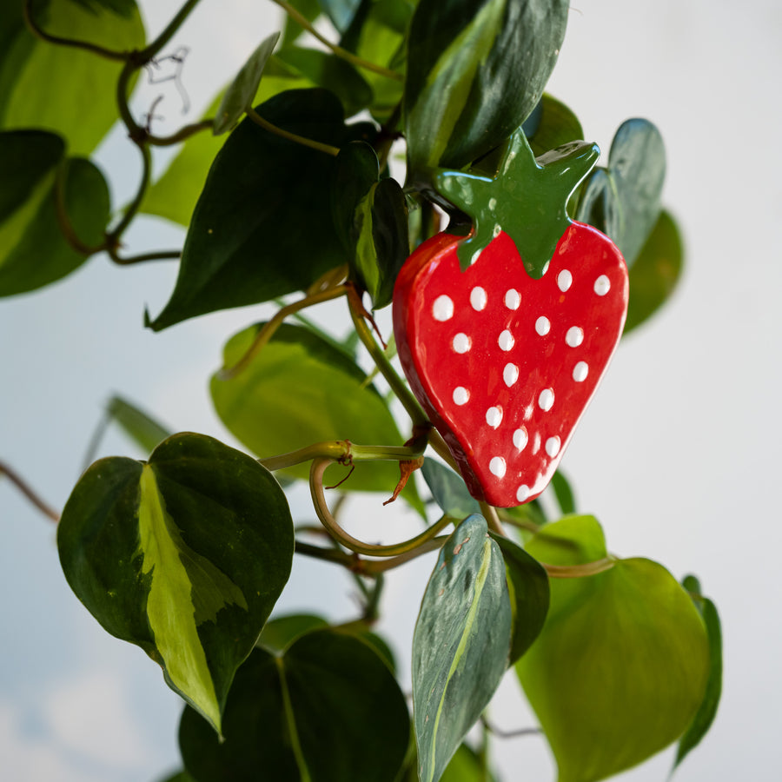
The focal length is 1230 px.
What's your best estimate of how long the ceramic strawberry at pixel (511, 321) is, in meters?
About 0.09 m, I think.
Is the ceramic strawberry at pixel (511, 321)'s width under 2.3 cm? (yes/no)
no
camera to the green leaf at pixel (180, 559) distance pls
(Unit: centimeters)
I'd estimate 31 cm.
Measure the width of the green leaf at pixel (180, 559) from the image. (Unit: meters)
My estimate is 0.06 m.
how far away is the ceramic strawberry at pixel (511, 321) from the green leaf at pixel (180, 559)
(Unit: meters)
The distance is about 0.10 m.
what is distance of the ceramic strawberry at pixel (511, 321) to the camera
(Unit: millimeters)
Estimated at 308 mm.
